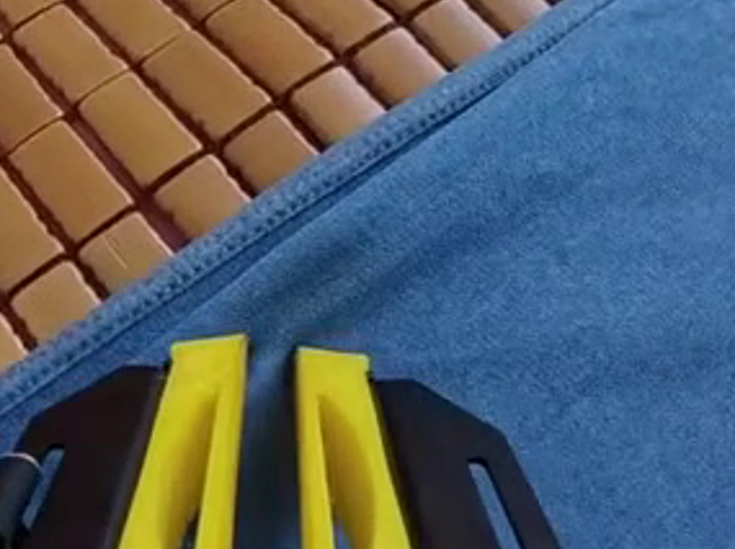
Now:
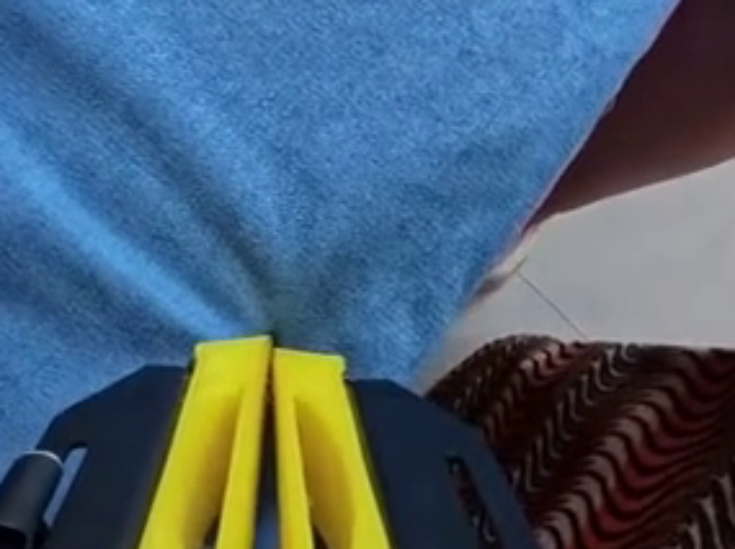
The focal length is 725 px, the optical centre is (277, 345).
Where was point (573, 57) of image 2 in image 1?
out of view
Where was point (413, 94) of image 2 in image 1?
out of view
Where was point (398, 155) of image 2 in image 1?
out of view
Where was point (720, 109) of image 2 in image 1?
out of view
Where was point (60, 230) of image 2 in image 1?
out of view
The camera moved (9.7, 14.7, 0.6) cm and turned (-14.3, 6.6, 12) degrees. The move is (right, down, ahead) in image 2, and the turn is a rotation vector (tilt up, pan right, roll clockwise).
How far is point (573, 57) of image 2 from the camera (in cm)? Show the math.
In image 1: out of view, so can't triangulate
Depth by eye ≈ 20.0 cm
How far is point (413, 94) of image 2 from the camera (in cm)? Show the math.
In image 1: out of view, so can't triangulate
Depth by eye ≈ 19.4 cm
